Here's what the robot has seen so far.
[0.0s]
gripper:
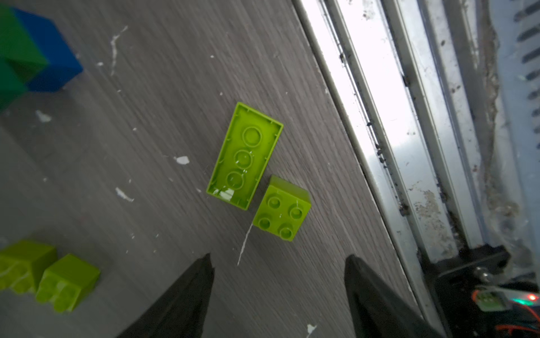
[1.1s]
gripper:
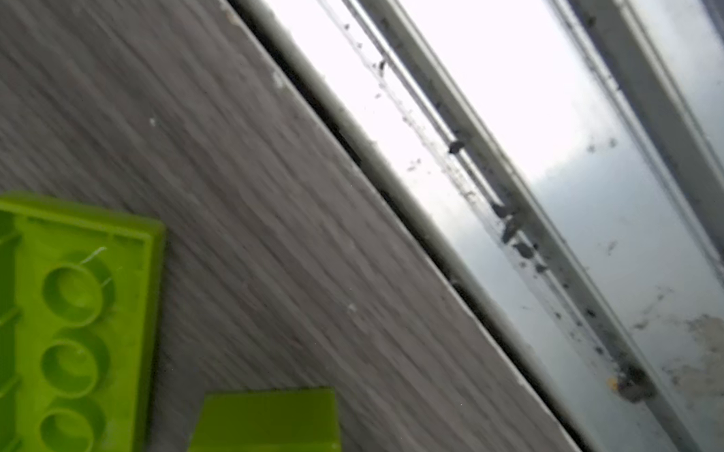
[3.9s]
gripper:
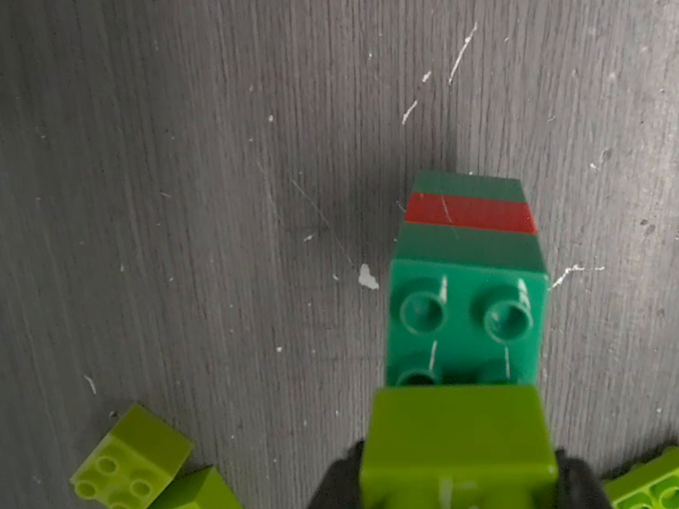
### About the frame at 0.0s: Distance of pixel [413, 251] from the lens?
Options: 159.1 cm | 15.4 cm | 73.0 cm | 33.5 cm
15.4 cm

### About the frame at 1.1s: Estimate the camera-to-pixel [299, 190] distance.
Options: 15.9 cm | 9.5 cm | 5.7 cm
9.5 cm

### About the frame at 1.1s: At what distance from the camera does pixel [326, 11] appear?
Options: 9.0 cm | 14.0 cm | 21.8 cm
9.0 cm

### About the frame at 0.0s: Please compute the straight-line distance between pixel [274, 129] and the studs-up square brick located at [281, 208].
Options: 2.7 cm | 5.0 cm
5.0 cm

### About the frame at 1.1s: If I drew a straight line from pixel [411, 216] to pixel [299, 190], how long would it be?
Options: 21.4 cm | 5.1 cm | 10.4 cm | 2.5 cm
2.5 cm

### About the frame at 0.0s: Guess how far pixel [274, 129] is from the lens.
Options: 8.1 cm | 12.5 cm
12.5 cm

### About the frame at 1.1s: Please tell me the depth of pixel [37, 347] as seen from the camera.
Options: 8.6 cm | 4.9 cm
8.6 cm

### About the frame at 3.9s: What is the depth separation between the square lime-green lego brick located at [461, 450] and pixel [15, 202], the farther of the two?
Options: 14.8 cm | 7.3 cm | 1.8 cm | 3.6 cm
14.8 cm

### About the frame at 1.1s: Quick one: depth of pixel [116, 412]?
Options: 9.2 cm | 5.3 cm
9.2 cm

